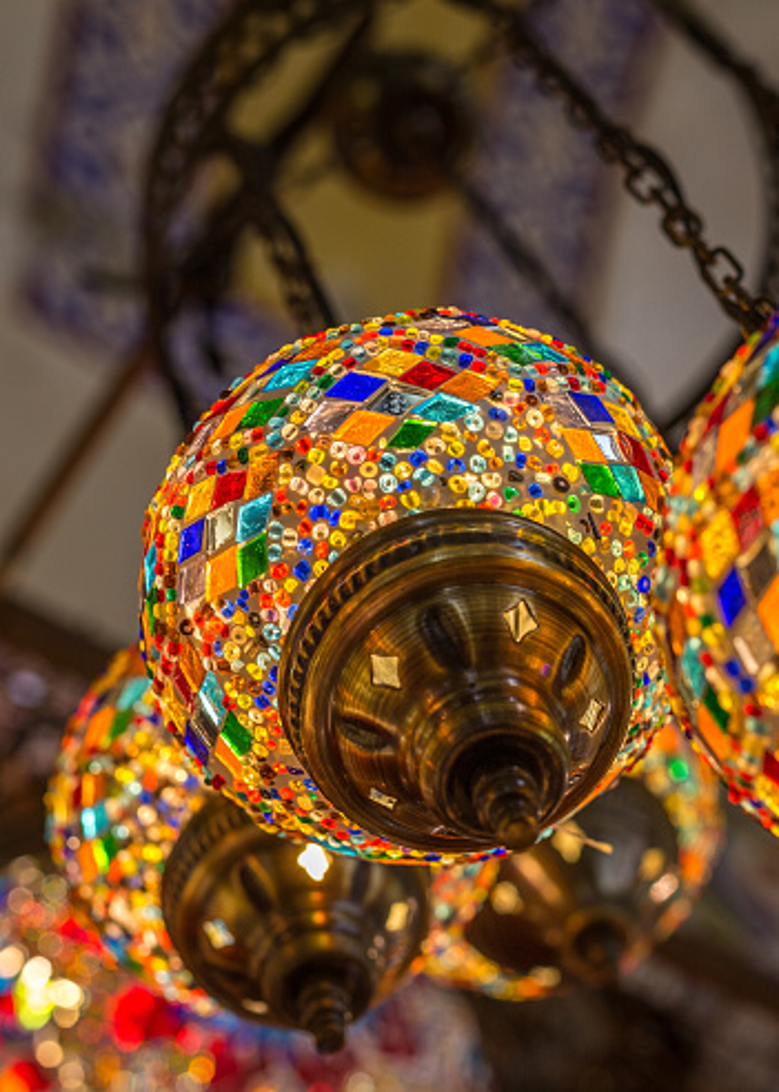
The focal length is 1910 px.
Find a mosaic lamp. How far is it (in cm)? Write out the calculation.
Pixel: (409, 584)
Opposite edges: (311, 837), (516, 327)
Apparent span = sqrt((516 - 311)^2 + (837 - 327)^2) = 550 px
Physical span ≈ 15.9 cm
Depth = focal length * physical span / apparent span = 1910 * 15.9 / 550 = 55.2 cm
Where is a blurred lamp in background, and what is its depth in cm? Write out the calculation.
Pixel: (582, 886)
Opposite edges: (442, 982), (717, 795)
Apparent span = sqrt((717 - 442)^2 + (982 - 795)^2) = 333 px
Physical span ≈ 14.4 cm
Depth = focal length * physical span / apparent span = 1910 * 14.4 / 333 = 82.6 cm
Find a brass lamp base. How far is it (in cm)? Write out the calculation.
Pixel: (458, 682)
Opposite edges: (298, 749), (622, 611)
Apparent span = sqrt((622 - 298)^2 + (749 - 611)^2) = 352 px
Physical span ≈ 10.0 cm
Depth = focal length * physical span / apparent span = 1910 * 10.0 / 352 = 54.3 cm
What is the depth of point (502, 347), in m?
0.58
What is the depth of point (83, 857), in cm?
71.4
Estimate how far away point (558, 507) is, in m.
0.55
